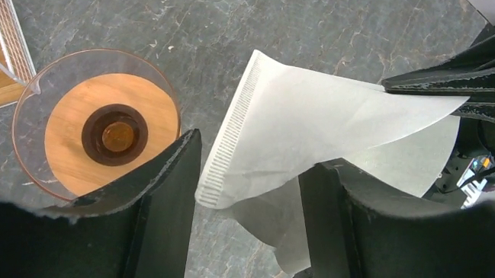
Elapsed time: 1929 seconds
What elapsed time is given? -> 1929 seconds
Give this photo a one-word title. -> Filter
Report fingertip-to-coffee filter at pixel (305, 118) range. I need it in cm. -> 2.8
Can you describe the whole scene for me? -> Black gripper fingers are close to a white paper piece with a crimped edge, held above a grey, stone-patterned surface. To the left is a clear round container with a wooden-looking disc and a dark brown round centre. Part of another object with a light wooden-looking section shows at the left edge.
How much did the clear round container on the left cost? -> The photo gives no way to tell what the container cost.
